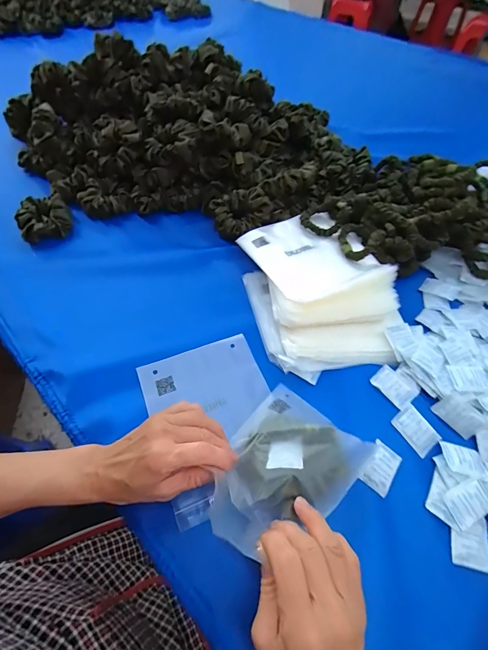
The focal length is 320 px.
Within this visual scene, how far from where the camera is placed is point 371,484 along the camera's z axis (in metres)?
0.324

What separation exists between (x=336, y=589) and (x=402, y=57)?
175.3 cm

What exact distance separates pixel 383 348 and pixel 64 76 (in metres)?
0.737

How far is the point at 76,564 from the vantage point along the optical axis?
1.290 ft

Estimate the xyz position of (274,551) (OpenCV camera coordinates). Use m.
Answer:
(0.022, 0.160, 0.229)

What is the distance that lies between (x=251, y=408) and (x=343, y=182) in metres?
0.412

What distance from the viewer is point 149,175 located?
1.792 feet

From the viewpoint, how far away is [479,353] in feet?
1.314

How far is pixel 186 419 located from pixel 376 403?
0.707ft

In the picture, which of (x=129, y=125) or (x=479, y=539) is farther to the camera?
(x=129, y=125)

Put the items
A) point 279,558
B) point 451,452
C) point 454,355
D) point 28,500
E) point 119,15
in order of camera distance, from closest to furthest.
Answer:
1. point 279,558
2. point 28,500
3. point 451,452
4. point 454,355
5. point 119,15

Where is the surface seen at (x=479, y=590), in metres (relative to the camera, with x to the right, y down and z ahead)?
(0.205, 0.231, 0.282)

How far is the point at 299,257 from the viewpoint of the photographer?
469 mm

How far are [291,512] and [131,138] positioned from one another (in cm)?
57.9

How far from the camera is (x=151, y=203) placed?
1.883 ft

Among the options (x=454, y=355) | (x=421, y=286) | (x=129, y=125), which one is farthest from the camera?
(x=129, y=125)

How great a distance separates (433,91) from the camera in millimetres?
1300

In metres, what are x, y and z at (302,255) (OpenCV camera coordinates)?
(0.084, -0.101, 0.469)

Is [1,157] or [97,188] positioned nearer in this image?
[97,188]

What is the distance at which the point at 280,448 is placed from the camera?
30.6 centimetres

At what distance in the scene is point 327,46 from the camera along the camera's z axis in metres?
1.349

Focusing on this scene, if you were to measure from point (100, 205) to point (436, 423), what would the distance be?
58.5 cm
